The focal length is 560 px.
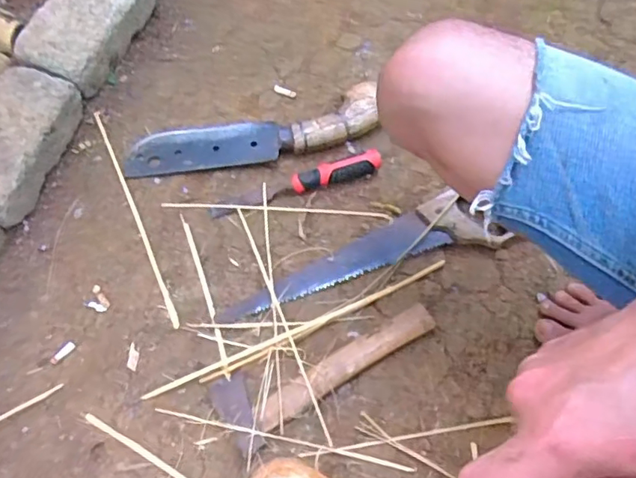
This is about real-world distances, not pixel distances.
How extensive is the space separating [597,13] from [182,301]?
75.9 centimetres

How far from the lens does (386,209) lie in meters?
0.754

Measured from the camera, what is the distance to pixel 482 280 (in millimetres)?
708

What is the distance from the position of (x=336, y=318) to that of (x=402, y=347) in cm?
8.6

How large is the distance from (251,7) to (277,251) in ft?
1.374

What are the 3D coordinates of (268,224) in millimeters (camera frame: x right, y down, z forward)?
(-66, -19, 746)

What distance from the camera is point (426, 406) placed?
0.656 meters

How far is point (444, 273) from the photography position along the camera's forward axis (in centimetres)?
71.2

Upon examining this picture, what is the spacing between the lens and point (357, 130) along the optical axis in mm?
766

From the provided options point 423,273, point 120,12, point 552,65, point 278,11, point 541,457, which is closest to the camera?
point 541,457

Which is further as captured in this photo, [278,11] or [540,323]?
[278,11]

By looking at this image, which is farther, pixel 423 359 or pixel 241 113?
pixel 241 113

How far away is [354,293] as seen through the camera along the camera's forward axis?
707mm

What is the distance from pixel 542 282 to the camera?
2.297 feet

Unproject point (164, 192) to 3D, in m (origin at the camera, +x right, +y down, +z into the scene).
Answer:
(-0.209, -0.063, 0.761)

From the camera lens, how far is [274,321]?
688mm

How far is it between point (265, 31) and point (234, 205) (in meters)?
0.310

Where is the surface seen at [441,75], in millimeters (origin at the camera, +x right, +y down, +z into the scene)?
(97, -128, 439)

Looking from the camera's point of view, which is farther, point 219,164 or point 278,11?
point 278,11

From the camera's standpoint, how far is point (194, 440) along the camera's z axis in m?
0.649

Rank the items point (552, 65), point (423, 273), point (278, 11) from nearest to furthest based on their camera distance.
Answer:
point (552, 65) < point (423, 273) < point (278, 11)

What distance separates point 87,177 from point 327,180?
0.333m

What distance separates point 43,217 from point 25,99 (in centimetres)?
15.7
